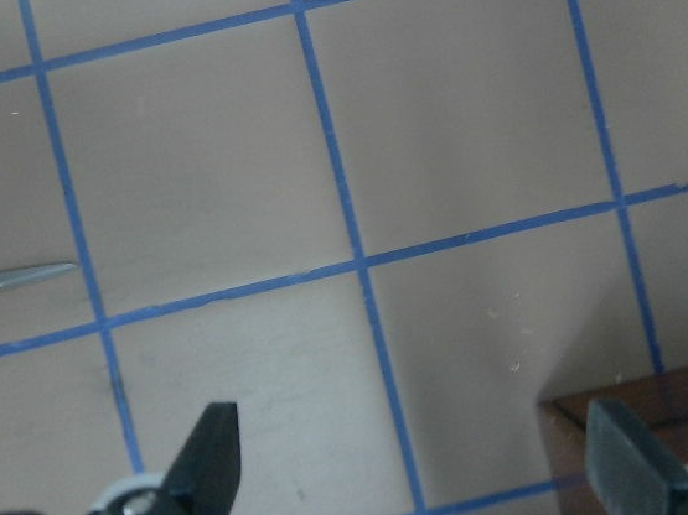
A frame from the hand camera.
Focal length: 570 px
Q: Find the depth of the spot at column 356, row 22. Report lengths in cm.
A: approximately 51.9 cm
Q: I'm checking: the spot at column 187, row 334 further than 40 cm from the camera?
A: yes
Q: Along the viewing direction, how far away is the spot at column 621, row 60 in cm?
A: approximately 50.8 cm
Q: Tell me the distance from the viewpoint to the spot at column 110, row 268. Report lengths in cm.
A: approximately 52.8 cm
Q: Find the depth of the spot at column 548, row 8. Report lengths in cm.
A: approximately 51.1 cm
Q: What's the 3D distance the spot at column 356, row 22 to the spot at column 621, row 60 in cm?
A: approximately 24.4 cm
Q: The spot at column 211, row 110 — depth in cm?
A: approximately 52.4 cm
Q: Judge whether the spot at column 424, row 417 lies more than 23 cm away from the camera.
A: yes
